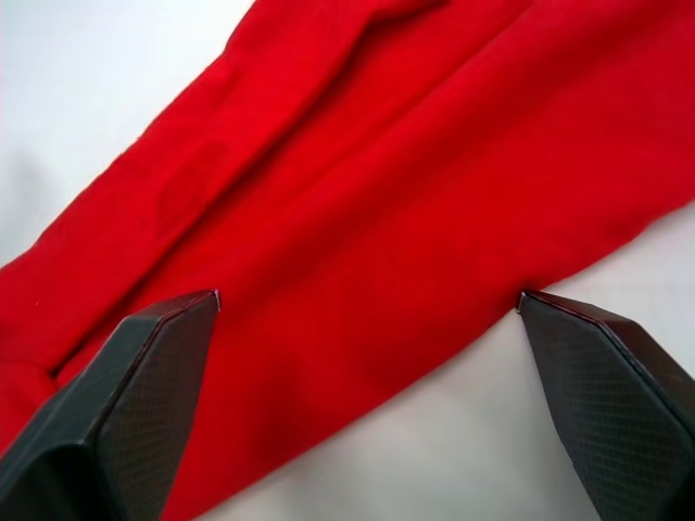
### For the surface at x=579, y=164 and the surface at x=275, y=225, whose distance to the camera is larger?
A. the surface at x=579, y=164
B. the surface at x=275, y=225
B. the surface at x=275, y=225

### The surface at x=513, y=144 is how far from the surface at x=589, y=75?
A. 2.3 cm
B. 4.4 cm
A. 2.3 cm

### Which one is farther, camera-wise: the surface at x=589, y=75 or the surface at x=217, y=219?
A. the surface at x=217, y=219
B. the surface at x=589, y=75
A. the surface at x=217, y=219

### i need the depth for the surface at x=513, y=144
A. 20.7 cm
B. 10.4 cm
B. 10.4 cm

